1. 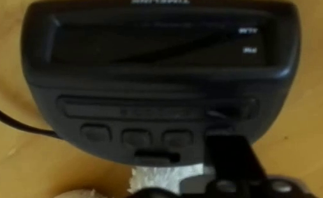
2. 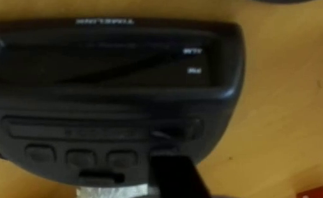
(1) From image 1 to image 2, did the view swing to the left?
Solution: No
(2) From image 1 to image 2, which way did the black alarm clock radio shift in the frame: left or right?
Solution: Left
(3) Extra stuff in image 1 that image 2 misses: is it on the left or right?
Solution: Left
